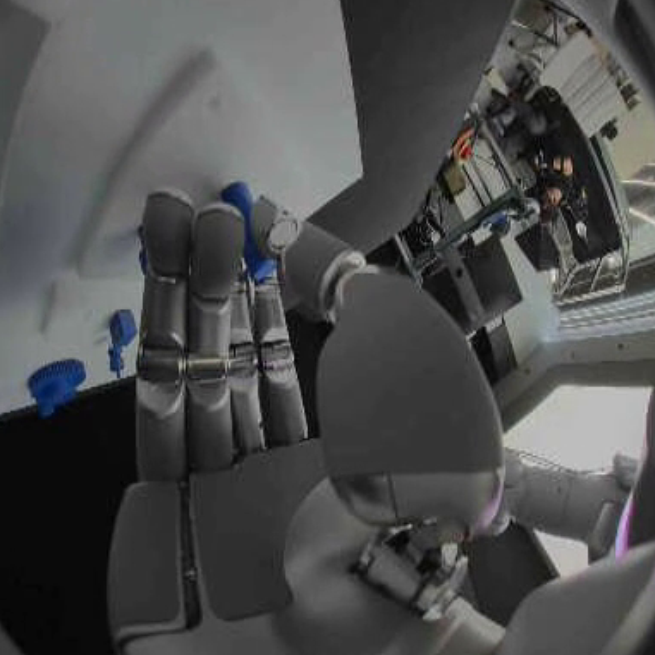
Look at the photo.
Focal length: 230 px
Under 70 mm from the camera, the spot at (332, 131)? Write 1 for yes and 0 for no. -> 0
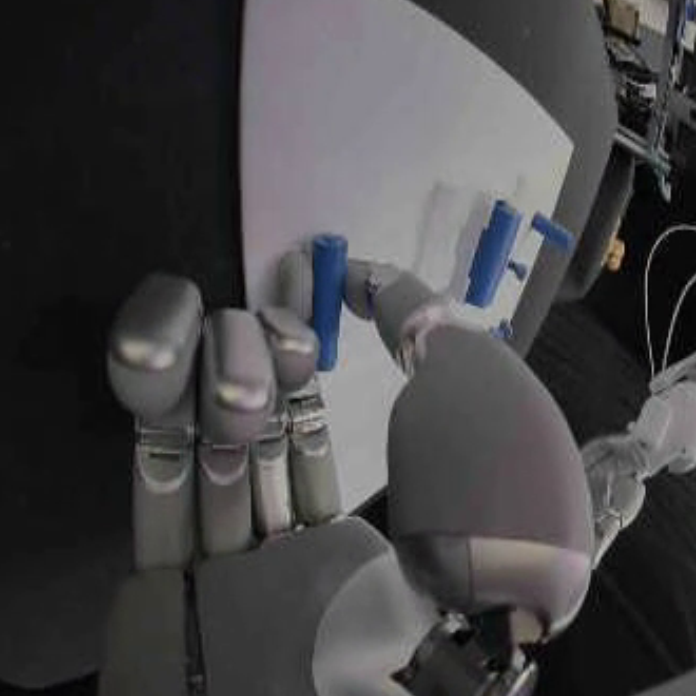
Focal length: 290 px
Under 70 mm from the camera, the board at (391, 87)? Write 1 for yes and 0 for no. -> 0
